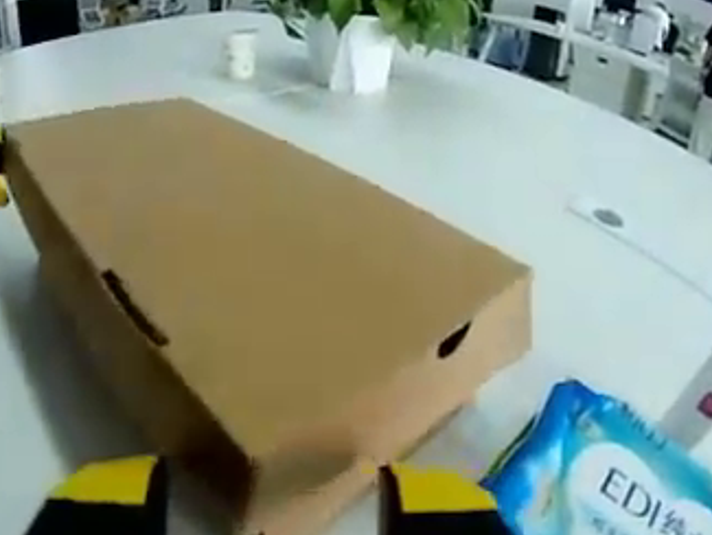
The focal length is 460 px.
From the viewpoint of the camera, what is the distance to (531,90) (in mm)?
879

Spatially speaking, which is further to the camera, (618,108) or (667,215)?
(618,108)

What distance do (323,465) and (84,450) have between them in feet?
0.501

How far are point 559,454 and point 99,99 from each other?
74.8 centimetres

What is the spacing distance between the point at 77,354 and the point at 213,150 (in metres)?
0.147

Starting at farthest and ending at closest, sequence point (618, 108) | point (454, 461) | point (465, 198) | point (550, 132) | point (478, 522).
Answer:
point (618, 108) → point (550, 132) → point (465, 198) → point (454, 461) → point (478, 522)

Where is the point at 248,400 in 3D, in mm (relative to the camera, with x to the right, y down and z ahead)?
(-25, 33, 107)

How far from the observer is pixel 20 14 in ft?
5.700

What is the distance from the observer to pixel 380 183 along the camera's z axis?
0.455 metres

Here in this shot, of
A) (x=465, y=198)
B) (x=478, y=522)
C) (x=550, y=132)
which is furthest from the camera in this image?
(x=550, y=132)

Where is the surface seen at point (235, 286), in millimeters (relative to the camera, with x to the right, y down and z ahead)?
(-38, 6, 142)

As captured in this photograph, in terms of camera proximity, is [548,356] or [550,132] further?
[550,132]

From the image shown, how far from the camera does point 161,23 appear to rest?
1299 millimetres

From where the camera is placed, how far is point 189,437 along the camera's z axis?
112 millimetres

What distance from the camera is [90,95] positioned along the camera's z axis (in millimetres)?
638

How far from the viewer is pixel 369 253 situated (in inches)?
6.61

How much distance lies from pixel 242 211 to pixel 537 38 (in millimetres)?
4532

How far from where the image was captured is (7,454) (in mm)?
175

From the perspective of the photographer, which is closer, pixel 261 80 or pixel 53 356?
pixel 53 356

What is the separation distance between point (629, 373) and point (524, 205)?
221 mm

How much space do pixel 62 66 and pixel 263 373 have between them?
1.061m

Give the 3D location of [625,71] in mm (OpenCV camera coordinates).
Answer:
(1785, -1193, 2410)

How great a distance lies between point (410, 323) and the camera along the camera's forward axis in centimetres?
14.0
